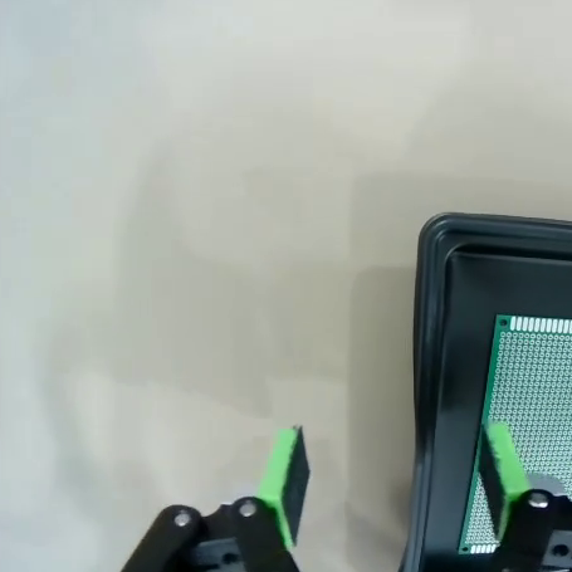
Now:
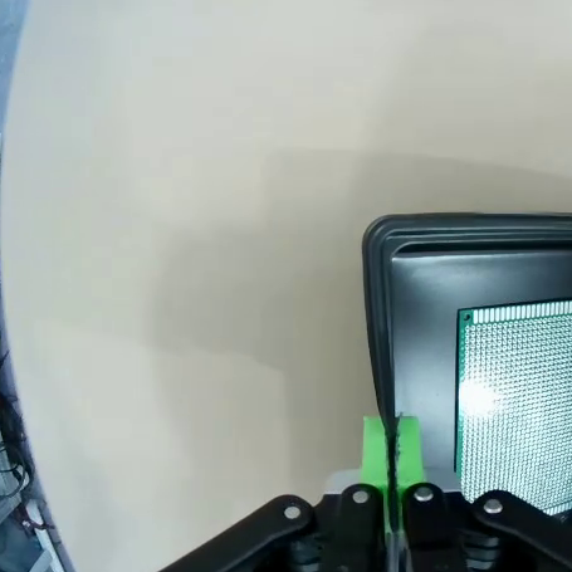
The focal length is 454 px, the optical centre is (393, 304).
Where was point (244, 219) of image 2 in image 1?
out of view
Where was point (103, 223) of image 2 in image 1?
out of view
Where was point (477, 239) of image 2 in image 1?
moved
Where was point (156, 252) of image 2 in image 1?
out of view
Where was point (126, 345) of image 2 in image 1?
out of view
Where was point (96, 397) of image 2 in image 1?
out of view
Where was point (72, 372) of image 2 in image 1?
out of view
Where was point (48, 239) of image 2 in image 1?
out of view
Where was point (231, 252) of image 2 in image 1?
out of view
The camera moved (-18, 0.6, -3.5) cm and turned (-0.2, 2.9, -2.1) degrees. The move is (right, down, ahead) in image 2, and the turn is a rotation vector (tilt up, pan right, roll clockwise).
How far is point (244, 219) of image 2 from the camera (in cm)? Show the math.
Same point in image 1: out of view, so can't triangulate
Depth ~ 17.7 cm
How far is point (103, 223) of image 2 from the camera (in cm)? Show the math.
Same point in image 1: out of view, so can't triangulate
Depth ~ 17.1 cm
